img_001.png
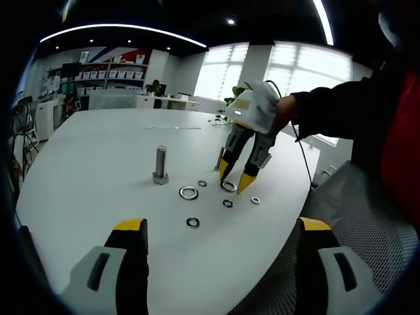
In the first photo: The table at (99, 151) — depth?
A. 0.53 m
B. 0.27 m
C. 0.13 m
B
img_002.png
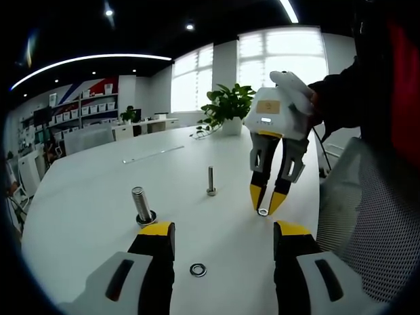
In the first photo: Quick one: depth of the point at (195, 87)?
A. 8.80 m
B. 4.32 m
B
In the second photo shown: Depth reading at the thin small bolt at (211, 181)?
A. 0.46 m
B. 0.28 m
B
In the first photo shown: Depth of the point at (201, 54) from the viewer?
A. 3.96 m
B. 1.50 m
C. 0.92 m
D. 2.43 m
A
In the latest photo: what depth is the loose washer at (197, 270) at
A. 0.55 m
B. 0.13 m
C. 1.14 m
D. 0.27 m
B
